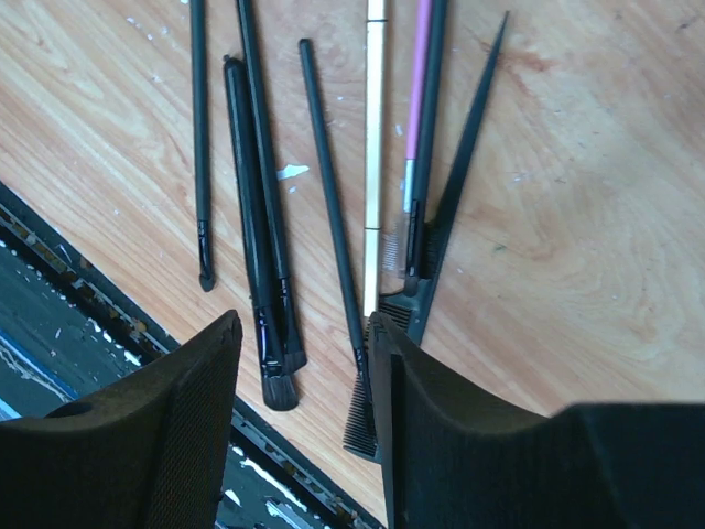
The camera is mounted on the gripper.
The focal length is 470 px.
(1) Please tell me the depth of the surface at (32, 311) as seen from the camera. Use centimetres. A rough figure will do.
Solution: ~27 cm
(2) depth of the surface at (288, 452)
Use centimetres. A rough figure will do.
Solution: ~27 cm
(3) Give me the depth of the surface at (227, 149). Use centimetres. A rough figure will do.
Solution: ~20 cm
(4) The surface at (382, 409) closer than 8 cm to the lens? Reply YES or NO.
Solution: NO
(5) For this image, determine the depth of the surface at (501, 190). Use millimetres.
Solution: ~177 mm
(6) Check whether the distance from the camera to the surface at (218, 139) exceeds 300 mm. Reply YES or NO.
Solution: NO
